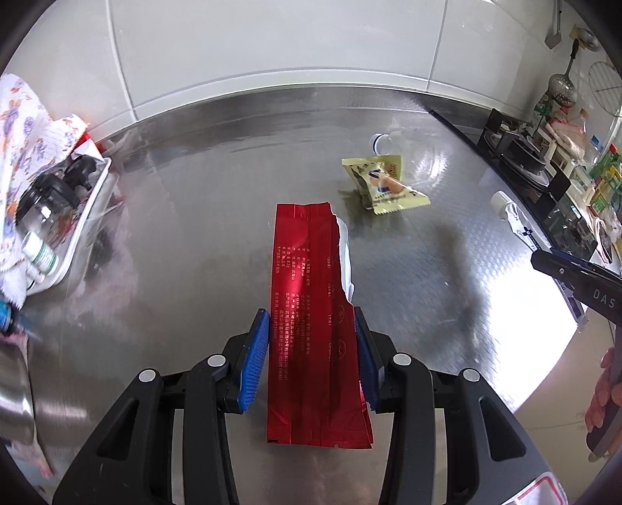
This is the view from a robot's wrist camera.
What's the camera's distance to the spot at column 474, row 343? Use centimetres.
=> Its depth is about 16.1 centimetres.
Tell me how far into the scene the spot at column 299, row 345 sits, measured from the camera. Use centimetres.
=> Depth: 10.6 centimetres.
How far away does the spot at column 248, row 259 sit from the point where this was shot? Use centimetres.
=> The depth is 20.4 centimetres.
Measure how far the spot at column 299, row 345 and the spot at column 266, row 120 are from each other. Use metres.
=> Estimated: 0.374 metres.
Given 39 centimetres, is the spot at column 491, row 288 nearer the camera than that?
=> Yes
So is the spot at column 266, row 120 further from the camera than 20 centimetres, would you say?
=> Yes
